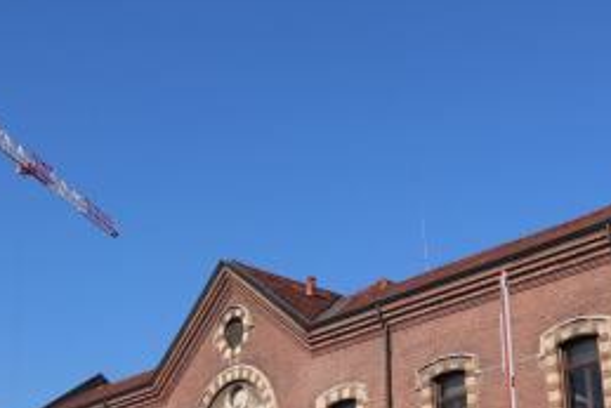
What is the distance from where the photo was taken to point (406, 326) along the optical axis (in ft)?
89.2

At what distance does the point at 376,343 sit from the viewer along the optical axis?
2790 centimetres

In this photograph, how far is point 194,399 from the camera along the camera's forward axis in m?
32.8

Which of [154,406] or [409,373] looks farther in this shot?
[154,406]

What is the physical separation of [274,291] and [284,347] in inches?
74.3

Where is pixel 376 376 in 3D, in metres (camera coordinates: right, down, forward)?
(1.77, 4.32, 27.58)

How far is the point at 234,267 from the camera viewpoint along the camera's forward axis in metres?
32.9

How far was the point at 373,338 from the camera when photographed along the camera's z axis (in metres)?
28.0

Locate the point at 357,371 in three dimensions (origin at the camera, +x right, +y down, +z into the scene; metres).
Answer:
(1.32, 4.29, 28.13)

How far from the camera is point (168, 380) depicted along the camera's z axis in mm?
33915

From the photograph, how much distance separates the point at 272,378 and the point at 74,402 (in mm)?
11443

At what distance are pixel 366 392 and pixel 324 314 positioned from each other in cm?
330

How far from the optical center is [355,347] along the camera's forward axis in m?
28.4

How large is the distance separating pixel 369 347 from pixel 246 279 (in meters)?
5.57

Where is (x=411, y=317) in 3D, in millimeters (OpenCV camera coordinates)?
(2577, 2782, 27089)

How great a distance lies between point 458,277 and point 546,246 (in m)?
2.35

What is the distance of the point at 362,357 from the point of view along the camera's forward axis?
28.2 m

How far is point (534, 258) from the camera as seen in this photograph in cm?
2470

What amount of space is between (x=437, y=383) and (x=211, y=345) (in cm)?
900

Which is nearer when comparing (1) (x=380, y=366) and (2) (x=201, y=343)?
(1) (x=380, y=366)
